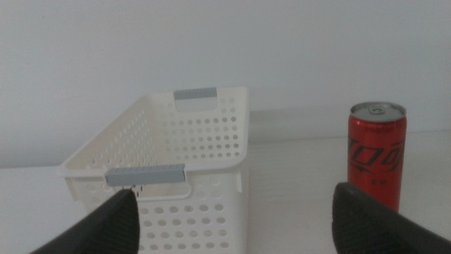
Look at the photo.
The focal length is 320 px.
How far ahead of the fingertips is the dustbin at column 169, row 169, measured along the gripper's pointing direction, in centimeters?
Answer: Approx. 15.3 cm
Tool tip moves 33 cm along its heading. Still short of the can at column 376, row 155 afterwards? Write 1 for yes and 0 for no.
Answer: 0
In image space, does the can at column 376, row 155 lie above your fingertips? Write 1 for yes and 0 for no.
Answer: 1
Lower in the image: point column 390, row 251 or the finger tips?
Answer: Point column 390, row 251
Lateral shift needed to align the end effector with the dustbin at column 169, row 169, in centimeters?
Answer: Left 5.4 cm
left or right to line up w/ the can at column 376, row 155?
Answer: Right
